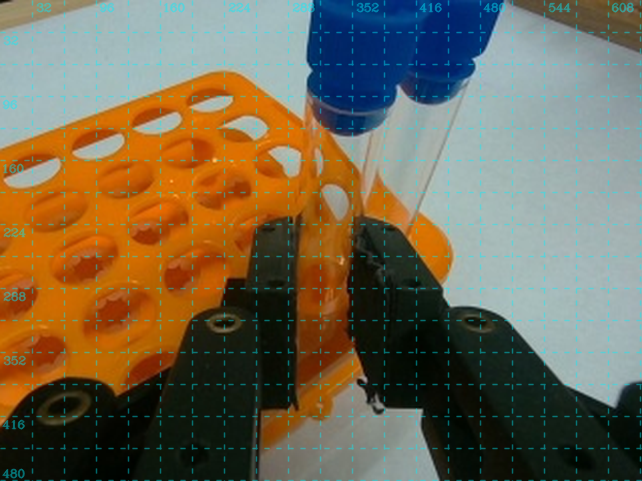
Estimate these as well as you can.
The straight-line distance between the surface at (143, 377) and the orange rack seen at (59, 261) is 43 millimetres.
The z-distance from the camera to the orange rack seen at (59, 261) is 115 millimetres.
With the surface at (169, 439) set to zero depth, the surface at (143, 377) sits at 53 millimetres.
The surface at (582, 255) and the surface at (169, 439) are 195 millimetres apart.
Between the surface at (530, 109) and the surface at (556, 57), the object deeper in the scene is the surface at (556, 57).
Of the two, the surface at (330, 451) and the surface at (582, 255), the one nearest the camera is the surface at (330, 451).
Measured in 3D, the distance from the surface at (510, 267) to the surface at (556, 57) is 194 millimetres.
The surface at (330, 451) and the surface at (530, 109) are 224 millimetres apart.
